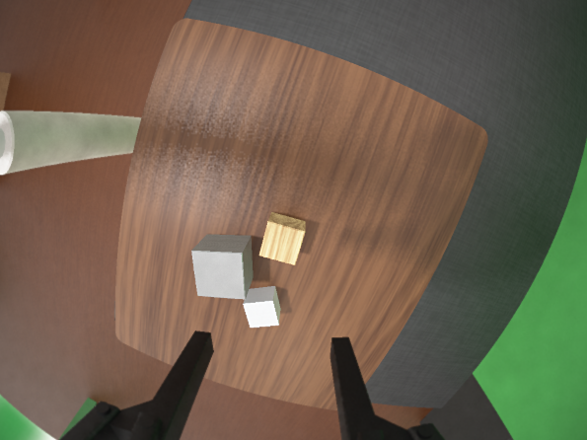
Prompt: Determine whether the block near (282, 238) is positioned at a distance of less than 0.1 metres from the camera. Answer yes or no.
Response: No.

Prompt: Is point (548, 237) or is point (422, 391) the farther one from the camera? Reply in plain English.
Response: Point (422, 391) is the farther one.

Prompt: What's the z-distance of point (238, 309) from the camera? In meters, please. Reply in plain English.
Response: I'd say 0.298 metres.

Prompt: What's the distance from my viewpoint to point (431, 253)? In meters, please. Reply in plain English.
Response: Roughly 0.275 metres from the viewpoint.

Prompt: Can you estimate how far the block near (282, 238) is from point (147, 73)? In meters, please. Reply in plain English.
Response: It comes to 1.137 metres.

